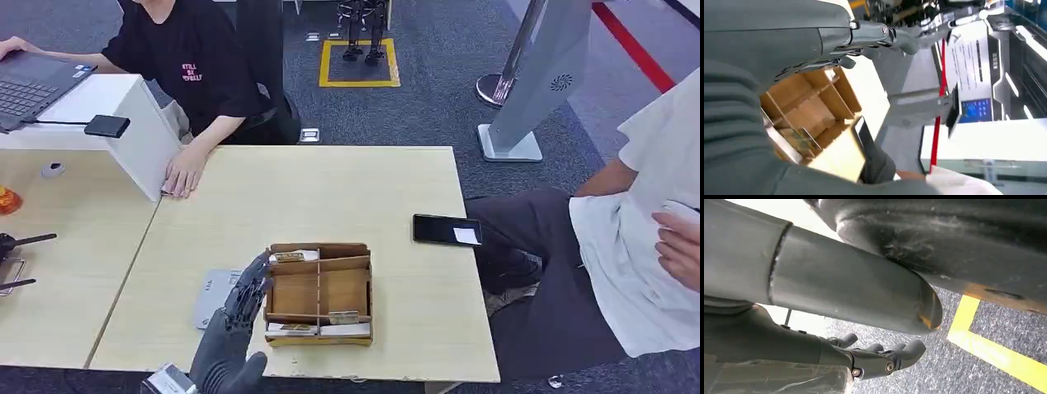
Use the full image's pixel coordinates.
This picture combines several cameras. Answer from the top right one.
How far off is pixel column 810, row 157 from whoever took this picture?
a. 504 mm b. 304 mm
b
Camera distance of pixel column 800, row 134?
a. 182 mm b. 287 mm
b
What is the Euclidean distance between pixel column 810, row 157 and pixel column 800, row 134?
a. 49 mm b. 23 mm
a
